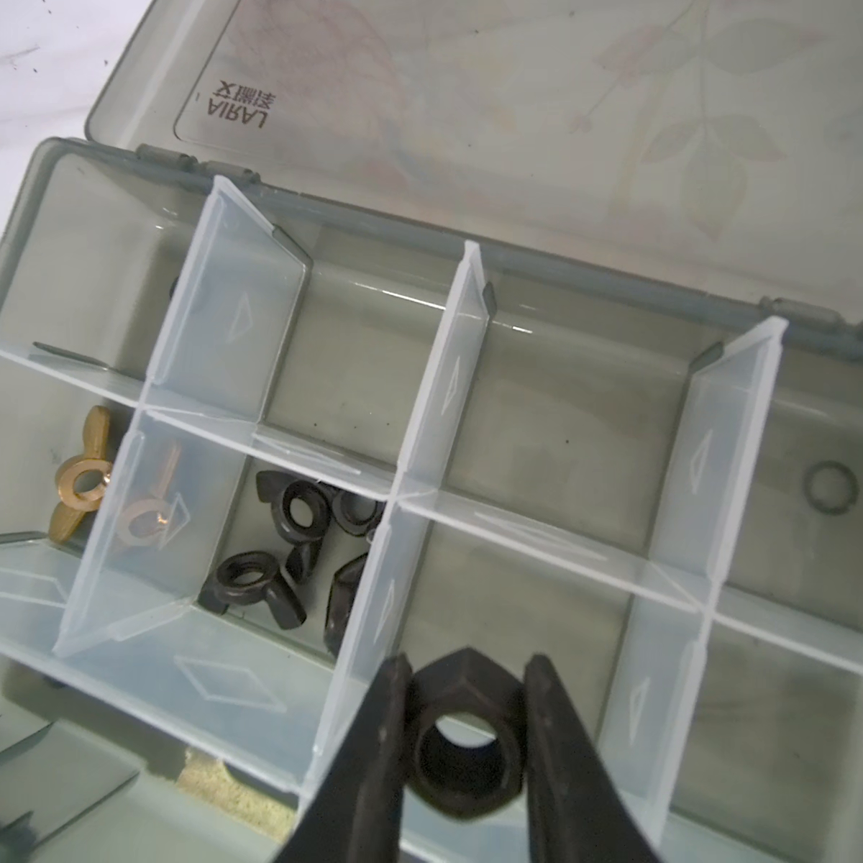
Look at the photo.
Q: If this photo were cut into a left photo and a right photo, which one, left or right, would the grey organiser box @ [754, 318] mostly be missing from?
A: left
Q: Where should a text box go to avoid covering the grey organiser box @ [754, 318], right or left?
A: left
